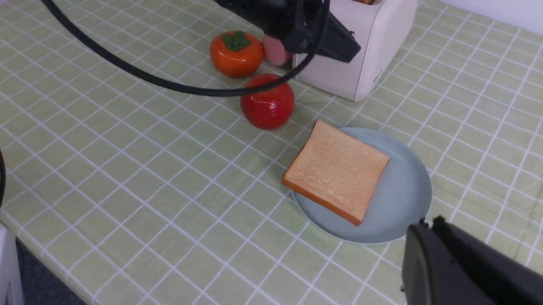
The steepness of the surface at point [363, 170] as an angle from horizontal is 11°.
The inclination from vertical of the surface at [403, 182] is 86°.
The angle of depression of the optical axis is 51°.
